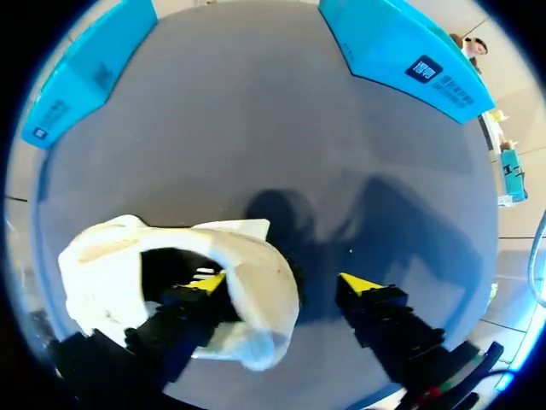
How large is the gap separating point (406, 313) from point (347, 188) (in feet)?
0.480

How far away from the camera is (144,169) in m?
0.154

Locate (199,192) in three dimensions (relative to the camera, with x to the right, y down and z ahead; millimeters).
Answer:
(-85, -17, 163)

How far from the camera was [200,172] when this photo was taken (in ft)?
0.538

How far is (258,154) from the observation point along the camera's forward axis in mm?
173

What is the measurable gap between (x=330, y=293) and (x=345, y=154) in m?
0.155

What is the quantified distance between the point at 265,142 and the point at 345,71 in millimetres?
179

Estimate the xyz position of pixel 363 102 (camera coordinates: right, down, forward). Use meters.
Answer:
(0.108, -0.149, 0.198)

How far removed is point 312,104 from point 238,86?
0.093m

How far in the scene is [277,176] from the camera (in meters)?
0.175

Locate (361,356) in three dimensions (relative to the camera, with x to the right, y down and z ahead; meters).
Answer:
(0.110, 0.212, 0.178)

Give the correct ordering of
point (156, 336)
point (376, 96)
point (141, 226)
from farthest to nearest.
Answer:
point (376, 96) > point (141, 226) > point (156, 336)

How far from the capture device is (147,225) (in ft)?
0.500

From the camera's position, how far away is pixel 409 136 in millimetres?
207

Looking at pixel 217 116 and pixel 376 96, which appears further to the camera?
pixel 376 96

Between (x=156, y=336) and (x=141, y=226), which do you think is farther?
(x=141, y=226)

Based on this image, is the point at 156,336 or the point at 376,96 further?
the point at 376,96

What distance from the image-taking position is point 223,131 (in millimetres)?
169

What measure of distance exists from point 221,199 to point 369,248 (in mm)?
168

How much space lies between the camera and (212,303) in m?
0.079

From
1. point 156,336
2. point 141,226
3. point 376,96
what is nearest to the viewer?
point 156,336

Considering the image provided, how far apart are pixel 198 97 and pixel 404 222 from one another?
0.301 metres

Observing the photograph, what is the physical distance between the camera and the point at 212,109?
0.168 m
